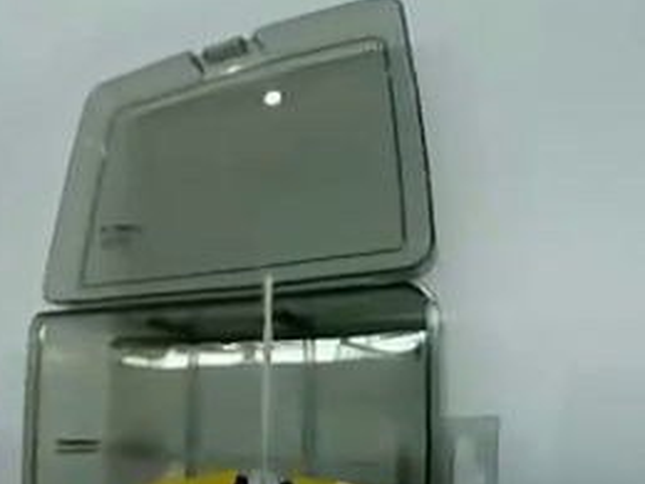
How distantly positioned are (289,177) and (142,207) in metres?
0.067

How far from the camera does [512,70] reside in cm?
20.0

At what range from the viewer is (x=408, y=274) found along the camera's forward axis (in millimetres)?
149

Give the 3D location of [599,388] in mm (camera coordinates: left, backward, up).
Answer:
(-96, -157, -49)

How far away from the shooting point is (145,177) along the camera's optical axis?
0.220 meters

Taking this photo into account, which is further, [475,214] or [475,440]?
[475,214]

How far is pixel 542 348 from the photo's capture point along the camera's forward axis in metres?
0.168

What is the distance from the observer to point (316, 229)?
0.183 metres

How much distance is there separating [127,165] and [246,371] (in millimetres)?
107

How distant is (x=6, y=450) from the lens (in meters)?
0.238

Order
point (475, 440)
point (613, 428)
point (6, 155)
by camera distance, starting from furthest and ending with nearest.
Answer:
1. point (6, 155)
2. point (613, 428)
3. point (475, 440)

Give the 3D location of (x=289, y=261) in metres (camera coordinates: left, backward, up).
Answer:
(0.011, -0.180, -0.007)

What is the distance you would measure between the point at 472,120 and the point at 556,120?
35mm

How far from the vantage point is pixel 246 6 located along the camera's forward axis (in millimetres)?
263

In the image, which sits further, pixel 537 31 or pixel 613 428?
pixel 537 31

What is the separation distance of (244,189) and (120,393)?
11.0 centimetres

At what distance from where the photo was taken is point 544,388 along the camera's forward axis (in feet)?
0.538

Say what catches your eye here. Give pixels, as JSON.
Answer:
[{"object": "clear divider", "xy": [266, 383]}]
